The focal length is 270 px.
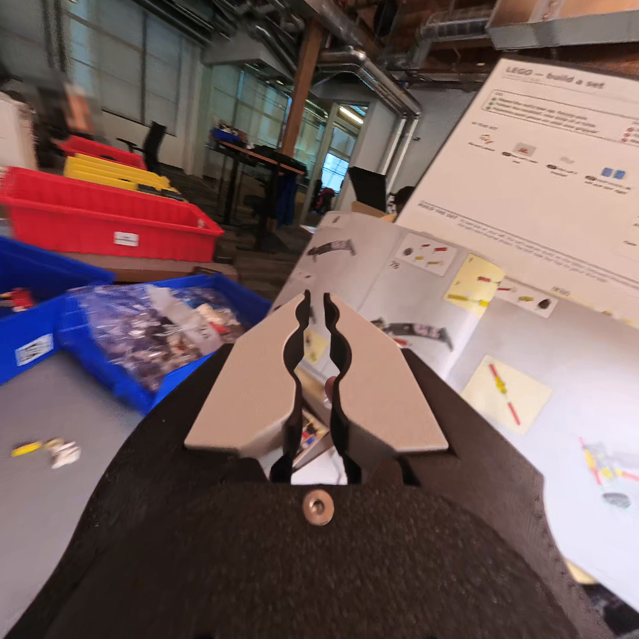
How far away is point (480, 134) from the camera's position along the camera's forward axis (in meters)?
0.303

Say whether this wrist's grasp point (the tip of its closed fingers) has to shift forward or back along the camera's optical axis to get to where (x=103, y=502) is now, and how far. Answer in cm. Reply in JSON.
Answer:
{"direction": "back", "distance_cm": 9.9}

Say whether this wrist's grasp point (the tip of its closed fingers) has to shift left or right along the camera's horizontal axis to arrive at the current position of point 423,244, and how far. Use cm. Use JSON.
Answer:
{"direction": "right", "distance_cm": 10.6}

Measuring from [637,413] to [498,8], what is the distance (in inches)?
140.53

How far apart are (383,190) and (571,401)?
5.690ft

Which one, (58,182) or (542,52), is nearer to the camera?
(58,182)

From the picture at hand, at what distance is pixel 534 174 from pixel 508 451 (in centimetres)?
33.3

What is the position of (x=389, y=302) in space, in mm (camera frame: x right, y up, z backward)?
(73, 18, -281)

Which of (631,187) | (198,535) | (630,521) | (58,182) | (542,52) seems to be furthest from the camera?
(542,52)

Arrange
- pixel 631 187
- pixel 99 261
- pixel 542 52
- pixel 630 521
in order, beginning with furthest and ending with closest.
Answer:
pixel 542 52, pixel 99 261, pixel 631 187, pixel 630 521

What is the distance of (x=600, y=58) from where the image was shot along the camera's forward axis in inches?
92.39

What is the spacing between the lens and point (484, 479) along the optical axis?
58mm

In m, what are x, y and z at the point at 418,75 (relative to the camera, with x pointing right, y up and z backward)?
(1.400, 3.445, -3.778)

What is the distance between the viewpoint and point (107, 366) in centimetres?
36.4

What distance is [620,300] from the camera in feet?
0.765

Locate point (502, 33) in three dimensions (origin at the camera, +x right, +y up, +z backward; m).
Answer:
(1.565, 2.445, -2.294)

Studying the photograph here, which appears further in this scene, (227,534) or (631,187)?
(631,187)

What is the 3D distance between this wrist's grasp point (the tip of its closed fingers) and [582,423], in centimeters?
24.9

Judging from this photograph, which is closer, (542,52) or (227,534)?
(227,534)

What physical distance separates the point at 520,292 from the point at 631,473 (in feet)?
0.526

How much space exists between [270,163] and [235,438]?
3.427m

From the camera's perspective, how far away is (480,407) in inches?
9.67

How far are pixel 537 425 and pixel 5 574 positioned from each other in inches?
18.18

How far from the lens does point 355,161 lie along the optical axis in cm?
474.9

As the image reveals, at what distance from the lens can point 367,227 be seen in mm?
306

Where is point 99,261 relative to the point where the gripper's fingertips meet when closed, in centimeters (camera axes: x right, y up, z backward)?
(-48.8, 11.4, -44.2)

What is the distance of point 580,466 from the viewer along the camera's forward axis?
0.218 meters
